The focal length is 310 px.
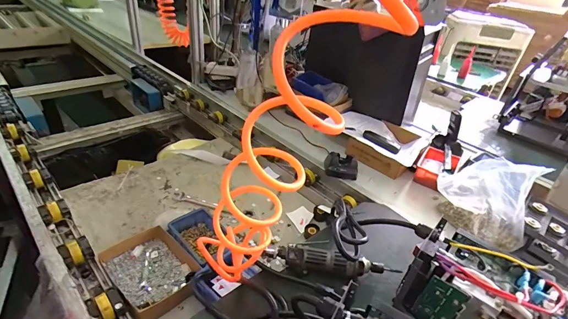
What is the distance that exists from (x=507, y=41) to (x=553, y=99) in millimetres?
1204

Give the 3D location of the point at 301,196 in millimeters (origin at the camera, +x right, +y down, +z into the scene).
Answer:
(50, 103, 872)

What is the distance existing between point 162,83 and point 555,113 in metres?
1.485

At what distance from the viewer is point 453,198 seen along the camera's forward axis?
0.710 meters

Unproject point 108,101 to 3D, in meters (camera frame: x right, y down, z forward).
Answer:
(-0.786, -0.260, 1.407)

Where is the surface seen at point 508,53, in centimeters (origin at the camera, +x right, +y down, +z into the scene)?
(151.9, -72.1, 212.3)

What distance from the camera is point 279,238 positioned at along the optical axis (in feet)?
2.519

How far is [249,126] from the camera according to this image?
0.960 feet

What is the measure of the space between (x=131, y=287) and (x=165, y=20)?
0.995m

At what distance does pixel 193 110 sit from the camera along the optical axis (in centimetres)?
118.3

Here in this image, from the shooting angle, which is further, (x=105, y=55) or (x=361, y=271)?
(x=105, y=55)

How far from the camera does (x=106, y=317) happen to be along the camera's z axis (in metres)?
0.513

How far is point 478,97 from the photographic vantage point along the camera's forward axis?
4.825ft

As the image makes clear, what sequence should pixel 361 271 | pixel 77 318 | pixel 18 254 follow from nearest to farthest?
pixel 77 318 → pixel 361 271 → pixel 18 254

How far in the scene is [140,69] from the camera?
1338mm

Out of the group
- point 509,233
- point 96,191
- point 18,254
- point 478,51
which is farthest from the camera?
point 478,51

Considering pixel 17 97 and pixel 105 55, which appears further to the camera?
pixel 105 55

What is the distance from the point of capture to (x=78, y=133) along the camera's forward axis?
1025mm

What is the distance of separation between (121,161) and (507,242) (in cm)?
112.6

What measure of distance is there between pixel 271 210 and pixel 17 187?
55.1 centimetres

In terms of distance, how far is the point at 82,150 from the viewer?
1008 mm

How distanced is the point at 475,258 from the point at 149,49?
160.1cm

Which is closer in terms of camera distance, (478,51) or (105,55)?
(105,55)
